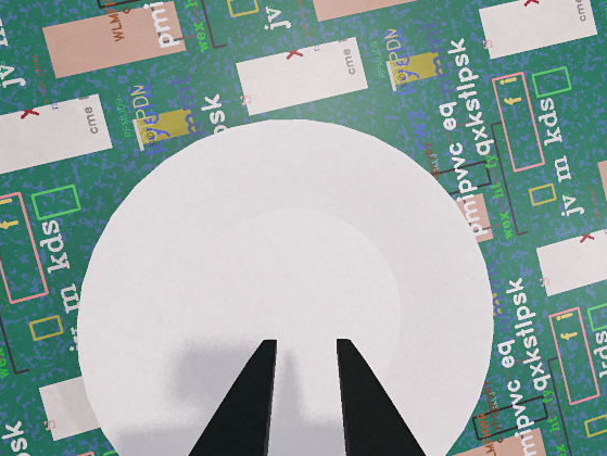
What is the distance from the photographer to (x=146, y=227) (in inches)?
9.03

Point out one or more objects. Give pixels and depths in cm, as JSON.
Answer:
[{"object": "plate", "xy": [291, 275], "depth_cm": 24.8}]

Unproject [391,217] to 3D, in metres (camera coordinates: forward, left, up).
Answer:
(0.244, -0.051, 0.006)

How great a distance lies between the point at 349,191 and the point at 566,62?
16.3cm

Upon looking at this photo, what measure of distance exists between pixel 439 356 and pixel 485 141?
13.3 cm

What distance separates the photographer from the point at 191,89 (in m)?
0.245

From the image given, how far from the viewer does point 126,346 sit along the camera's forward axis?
233mm

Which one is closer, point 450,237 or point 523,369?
point 450,237

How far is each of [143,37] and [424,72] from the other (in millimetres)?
166

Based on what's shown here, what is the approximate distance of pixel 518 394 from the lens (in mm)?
263

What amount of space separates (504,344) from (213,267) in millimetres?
185

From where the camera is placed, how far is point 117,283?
0.751ft

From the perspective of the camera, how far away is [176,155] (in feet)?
0.731

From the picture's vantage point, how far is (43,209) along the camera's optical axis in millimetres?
242

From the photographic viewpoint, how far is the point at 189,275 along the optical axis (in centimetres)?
24.4

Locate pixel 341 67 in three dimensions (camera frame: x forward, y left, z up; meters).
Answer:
(0.250, -0.023, 0.096)

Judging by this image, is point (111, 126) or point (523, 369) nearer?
point (111, 126)
